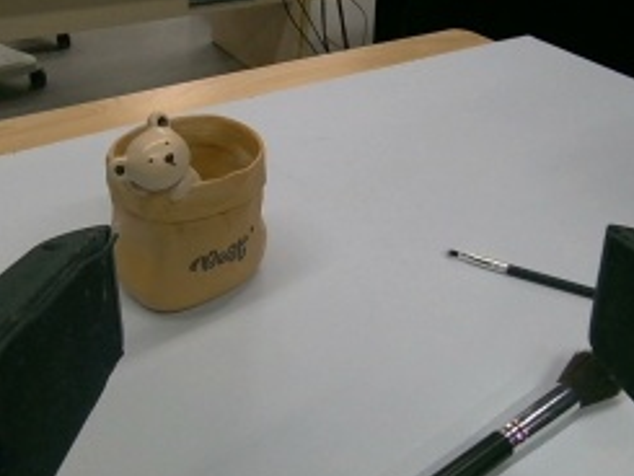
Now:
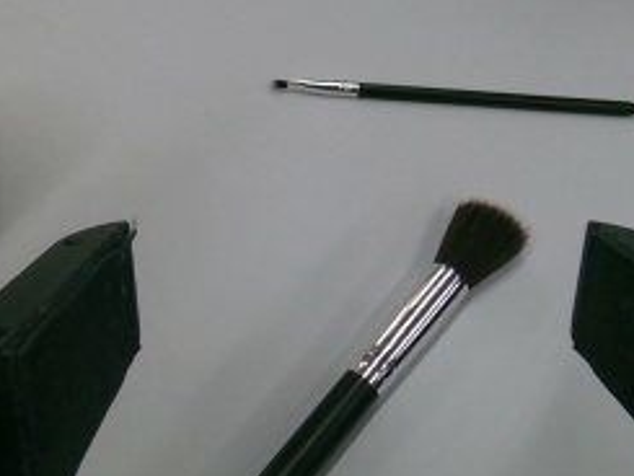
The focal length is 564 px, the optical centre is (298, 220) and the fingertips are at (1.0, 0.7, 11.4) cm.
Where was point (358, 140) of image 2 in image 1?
[504, 299]
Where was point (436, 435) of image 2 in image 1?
out of view
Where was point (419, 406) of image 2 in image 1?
[538, 473]
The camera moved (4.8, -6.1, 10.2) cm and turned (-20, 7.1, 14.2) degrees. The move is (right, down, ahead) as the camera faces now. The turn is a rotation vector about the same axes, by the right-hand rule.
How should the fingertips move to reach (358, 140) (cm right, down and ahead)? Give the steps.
In image 1: (504, 299)
Lens distortion: small
With the camera's turn undone = (504, 299) rotated by (20, -7.1, -14.2) degrees = (421, 58)
Disparity in y = 58 - 140 = -82 px
Pixels from centre = 58 - 220 = -162 px
Depth = (focal length * move down - pixels from centre * move ahead) / disparity = (564 * (-6.1) - (-162) * 10.2) / (-82) = (-3440.4 - (-1652.4)) / (-82) = -1788 / (-82) = 21.8 cm
Right of the camera = (x - centre x) * depth / focal length = (358 - 298) * 21.8 / 564 = 2.3 cm
Down from the camera = (y - centre y) * depth / focal length = (140 - 220) * 21.8 / 564 = -3.1 cm
From the fingertips = (right, down, depth) - fingertips = (2.3, -3.1, 21.8) - (1.0, 0.7, 11.4) = (1.3, -3.8, 10.4) cm
Would the fingertips close on that exact spot? no
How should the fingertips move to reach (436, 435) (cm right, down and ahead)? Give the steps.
In image 1: out of view, so can't triangulate
Estimated depth ≈ 16.2 cm
Right of the camera = (x - centre x) * depth / focal length = (436 - 298) * 16.2 / 564 = 4.0 cm
Down from the camera = (y - centre y) * depth / focal length = (435 - 220) * 16.2 / 564 = 6.2 cm
From the fingertips = (right, down, depth) - fingertips = (4.0, 6.2, 16.2) - (1.0, 0.7, 11.4) = (3.0, 5.5, 4.8) cm
Would the fingertips close on that exact spot? no
